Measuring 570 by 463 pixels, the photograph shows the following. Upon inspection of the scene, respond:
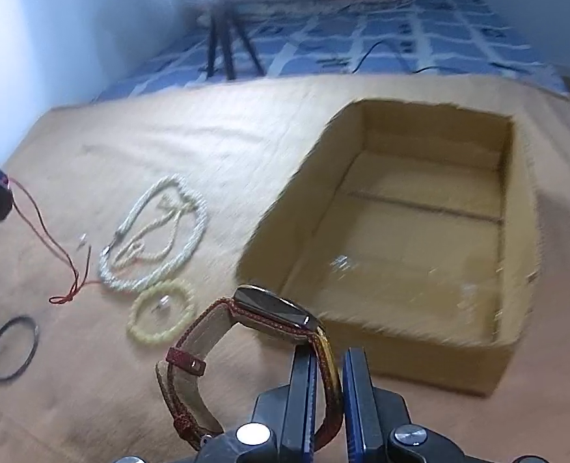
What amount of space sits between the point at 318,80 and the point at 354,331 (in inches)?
19.52

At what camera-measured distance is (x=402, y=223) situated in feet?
1.075

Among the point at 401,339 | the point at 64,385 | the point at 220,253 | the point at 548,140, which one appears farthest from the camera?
the point at 548,140

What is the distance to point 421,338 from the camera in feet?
0.593

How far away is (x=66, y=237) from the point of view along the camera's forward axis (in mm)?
408

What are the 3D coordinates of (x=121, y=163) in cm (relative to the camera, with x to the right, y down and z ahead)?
(-22.4, -9.4, 51.0)

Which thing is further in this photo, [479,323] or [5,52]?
[5,52]

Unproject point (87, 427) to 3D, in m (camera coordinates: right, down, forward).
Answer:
(-0.144, 0.136, 0.236)

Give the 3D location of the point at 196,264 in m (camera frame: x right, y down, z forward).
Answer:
(-0.076, 0.028, 0.339)

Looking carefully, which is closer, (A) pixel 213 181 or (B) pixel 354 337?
(B) pixel 354 337

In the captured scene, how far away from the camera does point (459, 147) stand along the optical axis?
372 millimetres

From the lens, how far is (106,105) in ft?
2.303

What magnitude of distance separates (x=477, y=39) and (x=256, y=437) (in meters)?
0.993

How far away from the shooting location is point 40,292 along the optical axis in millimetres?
347

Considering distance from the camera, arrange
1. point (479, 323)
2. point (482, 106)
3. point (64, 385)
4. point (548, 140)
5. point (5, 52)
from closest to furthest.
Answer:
point (479, 323), point (64, 385), point (548, 140), point (482, 106), point (5, 52)

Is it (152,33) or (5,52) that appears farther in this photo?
(152,33)

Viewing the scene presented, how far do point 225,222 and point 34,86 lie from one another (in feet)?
2.085

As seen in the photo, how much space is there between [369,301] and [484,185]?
178 mm

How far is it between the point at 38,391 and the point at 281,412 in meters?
0.284

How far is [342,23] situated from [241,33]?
1.413 feet

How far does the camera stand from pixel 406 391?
223 millimetres

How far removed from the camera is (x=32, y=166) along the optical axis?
576 mm

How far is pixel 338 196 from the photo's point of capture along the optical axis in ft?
1.198
